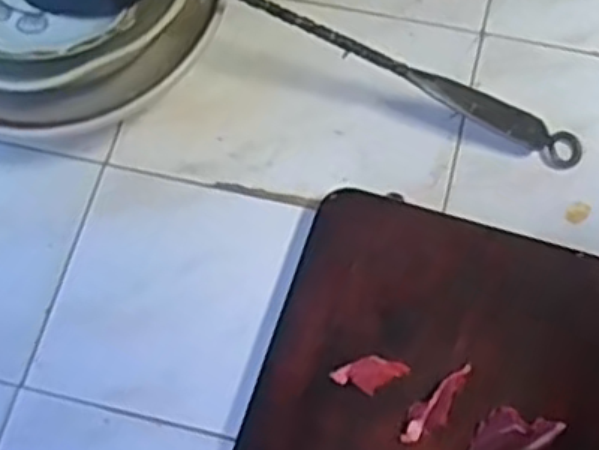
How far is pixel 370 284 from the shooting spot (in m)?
0.522

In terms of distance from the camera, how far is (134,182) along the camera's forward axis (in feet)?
1.939

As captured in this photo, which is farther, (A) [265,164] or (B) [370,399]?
(A) [265,164]

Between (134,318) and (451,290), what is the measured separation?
0.654ft

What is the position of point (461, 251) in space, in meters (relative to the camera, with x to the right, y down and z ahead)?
(0.097, 0.016, 0.524)

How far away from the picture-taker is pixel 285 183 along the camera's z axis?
0.575 meters

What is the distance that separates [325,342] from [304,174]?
0.392 ft

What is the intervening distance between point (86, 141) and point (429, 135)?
228mm

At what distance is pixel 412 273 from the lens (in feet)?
1.712

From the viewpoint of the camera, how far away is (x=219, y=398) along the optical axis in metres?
0.540

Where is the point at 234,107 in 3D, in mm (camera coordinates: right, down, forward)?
(-44, -80, 600)

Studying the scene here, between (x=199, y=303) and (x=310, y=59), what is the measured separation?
0.180 meters

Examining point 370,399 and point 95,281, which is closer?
point 370,399

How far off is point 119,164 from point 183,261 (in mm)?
82

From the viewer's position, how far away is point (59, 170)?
23.54 inches

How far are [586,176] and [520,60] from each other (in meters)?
0.093

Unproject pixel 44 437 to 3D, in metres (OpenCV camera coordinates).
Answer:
(-0.151, 0.125, 0.543)

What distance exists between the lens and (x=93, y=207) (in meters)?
0.590

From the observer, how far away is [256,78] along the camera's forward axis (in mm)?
603

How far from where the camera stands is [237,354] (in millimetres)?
550

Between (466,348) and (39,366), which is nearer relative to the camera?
(466,348)
